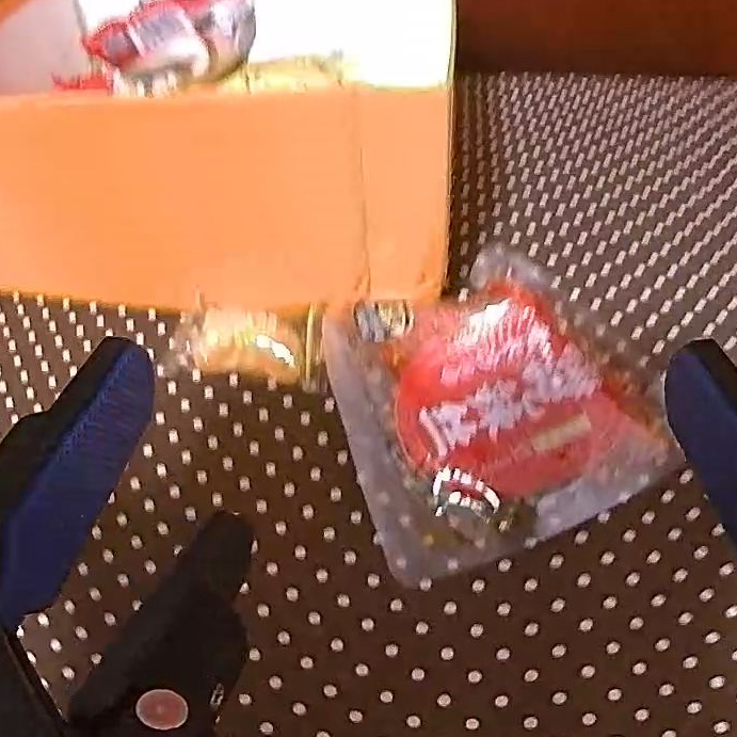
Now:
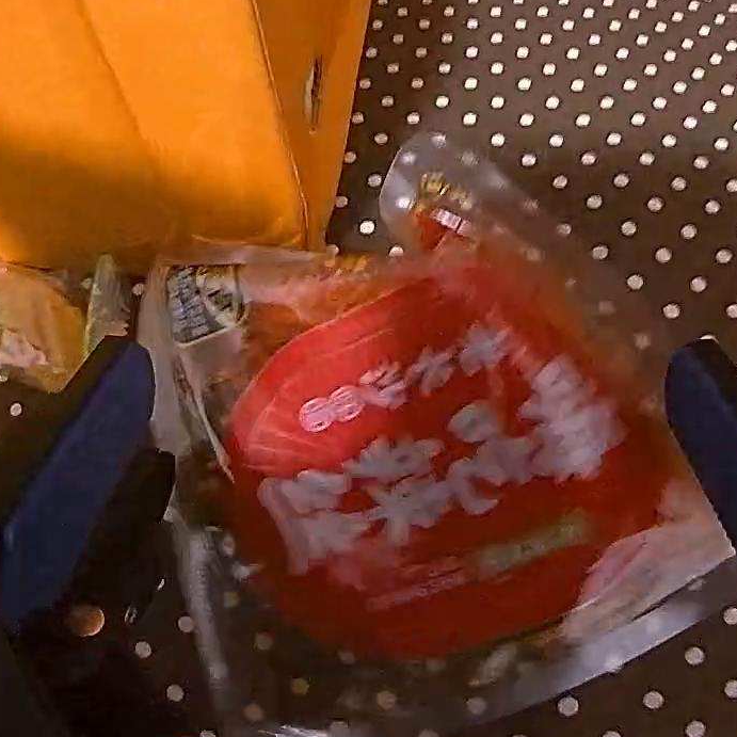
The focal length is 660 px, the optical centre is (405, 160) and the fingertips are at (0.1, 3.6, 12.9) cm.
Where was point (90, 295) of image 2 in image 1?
[301, 327]
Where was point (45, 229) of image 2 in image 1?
[270, 285]
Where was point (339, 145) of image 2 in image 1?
[446, 246]
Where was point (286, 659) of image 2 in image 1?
[446, 504]
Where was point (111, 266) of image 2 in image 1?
[319, 304]
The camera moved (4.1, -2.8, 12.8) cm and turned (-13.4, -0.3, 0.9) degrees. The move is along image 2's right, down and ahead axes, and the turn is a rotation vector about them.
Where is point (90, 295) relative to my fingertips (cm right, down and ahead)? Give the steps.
In image 1: (301, 327)
Lens distortion: too large to triangulate
Depth ~ 15.8 cm
Right of the camera ~ -8.4 cm
Down from the camera ~ 3.6 cm
Offset = (right, down, depth) - fingertips = (-8.4, 3.6, 15.8) - (0.1, 3.6, 12.9) = (-8.5, 0.0, 2.9) cm
Between the fingers? no
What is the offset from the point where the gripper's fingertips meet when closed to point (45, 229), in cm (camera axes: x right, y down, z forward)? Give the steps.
In image 1: (270, 285)
Lens distortion: too large to triangulate
Depth ~ 15.3 cm
Right of the camera ~ -9.4 cm
Down from the camera ~ 1.8 cm
Offset = (right, down, depth) - fingertips = (-9.4, 1.8, 15.3) - (0.1, 3.6, 12.9) = (-9.5, -1.8, 2.4) cm
Between the fingers? no
